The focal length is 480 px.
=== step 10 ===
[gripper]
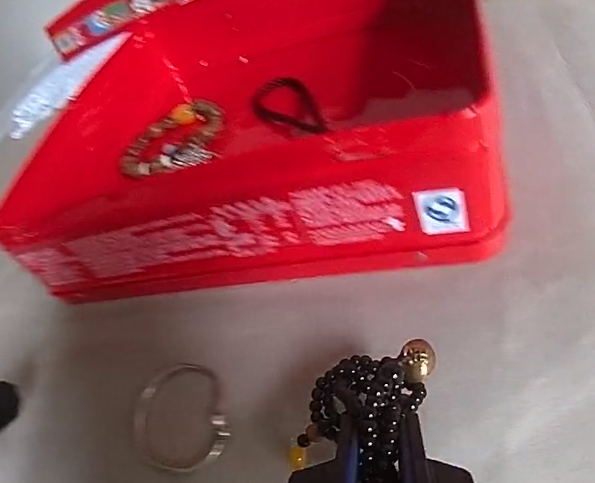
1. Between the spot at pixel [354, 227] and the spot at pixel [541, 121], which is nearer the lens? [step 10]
spot at pixel [354, 227]
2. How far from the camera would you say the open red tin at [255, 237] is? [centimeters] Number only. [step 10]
17.9
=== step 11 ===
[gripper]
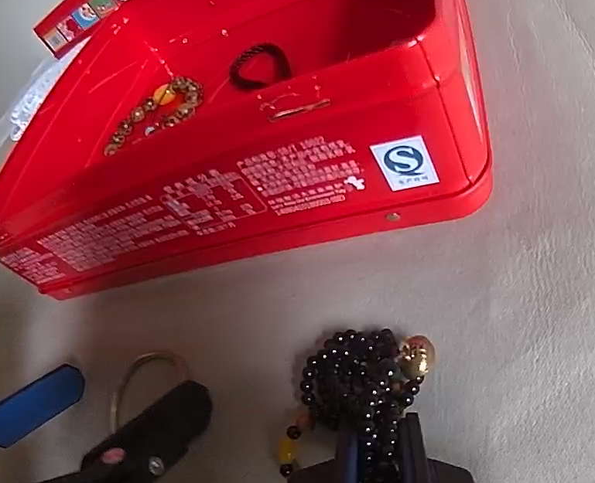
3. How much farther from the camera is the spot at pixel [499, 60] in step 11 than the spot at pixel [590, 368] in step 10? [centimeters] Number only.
5.7
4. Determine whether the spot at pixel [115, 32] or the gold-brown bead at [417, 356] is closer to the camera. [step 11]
gold-brown bead at [417, 356]
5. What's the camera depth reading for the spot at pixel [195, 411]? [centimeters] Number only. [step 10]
17.5
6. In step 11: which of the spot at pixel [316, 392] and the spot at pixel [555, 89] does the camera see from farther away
spot at pixel [555, 89]
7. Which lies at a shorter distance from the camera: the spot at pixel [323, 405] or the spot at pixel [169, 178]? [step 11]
spot at pixel [323, 405]
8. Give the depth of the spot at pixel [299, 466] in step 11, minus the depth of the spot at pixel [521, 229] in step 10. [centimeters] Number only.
-4.0
